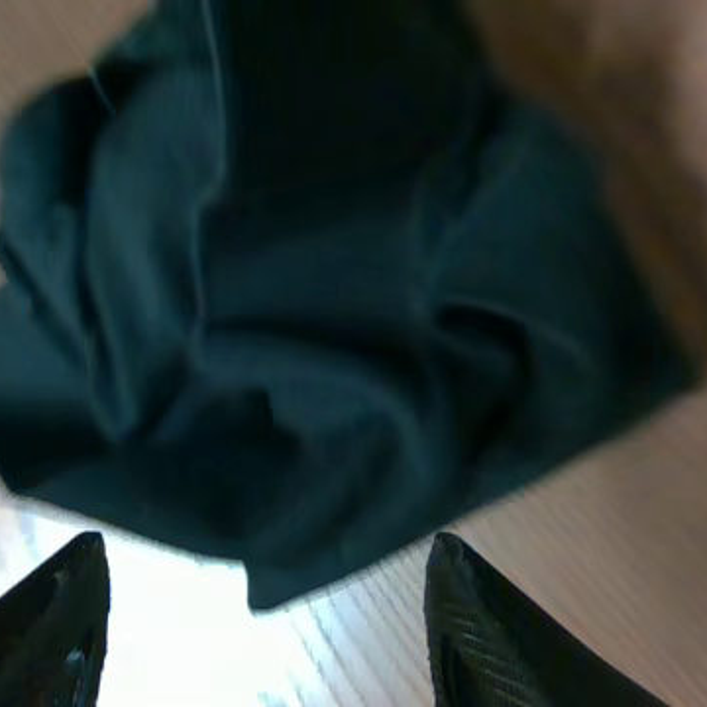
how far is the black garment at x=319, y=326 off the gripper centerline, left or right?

right 1.4 centimeters

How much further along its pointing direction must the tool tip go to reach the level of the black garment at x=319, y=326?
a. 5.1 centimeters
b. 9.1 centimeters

b

